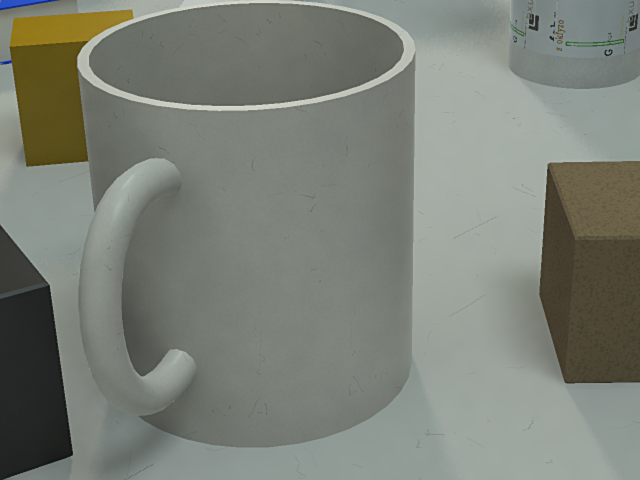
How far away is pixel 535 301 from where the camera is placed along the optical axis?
1.359 feet

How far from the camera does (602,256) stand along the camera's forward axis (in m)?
0.351

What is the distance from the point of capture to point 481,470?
33.6 cm

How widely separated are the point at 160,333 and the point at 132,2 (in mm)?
423

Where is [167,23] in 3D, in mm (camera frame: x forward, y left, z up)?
(374, 45, 64)

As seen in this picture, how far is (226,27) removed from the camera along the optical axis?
382 millimetres

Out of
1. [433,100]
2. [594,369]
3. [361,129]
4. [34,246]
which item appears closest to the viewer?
[361,129]

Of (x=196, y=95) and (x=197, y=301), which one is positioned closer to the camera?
(x=197, y=301)

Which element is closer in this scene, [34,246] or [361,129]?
[361,129]

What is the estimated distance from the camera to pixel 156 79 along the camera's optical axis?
37.8 cm

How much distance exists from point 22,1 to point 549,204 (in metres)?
0.341

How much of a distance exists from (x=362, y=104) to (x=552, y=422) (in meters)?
0.108

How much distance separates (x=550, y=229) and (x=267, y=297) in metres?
0.108

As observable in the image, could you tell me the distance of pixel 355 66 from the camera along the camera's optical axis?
0.376 meters

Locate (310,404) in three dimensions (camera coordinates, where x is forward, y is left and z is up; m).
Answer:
(0.344, 0.003, -0.045)

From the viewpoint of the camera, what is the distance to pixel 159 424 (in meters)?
0.355

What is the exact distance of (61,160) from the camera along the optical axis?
52.2 centimetres

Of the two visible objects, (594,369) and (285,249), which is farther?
(594,369)

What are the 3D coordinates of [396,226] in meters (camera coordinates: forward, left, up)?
(0.342, -0.021, 0.004)

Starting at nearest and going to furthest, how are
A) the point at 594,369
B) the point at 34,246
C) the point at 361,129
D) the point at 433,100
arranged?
the point at 361,129, the point at 594,369, the point at 34,246, the point at 433,100

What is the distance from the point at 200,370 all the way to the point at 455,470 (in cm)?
7.3

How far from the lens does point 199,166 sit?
1.018ft

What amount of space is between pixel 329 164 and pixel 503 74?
308 millimetres
